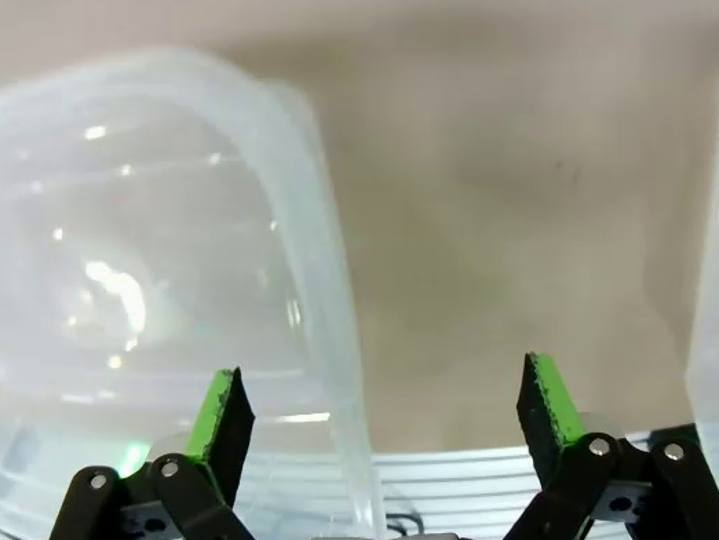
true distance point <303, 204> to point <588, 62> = 0.12 m
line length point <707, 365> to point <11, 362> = 0.42 m
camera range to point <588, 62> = 0.15 m
